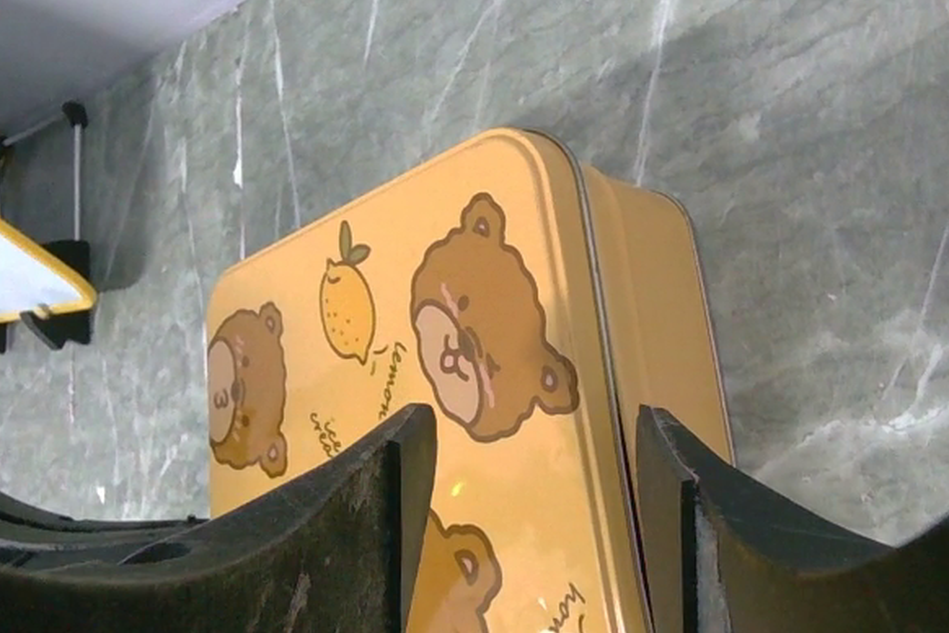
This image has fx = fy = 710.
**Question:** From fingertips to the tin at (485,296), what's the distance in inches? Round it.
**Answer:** 2 in.

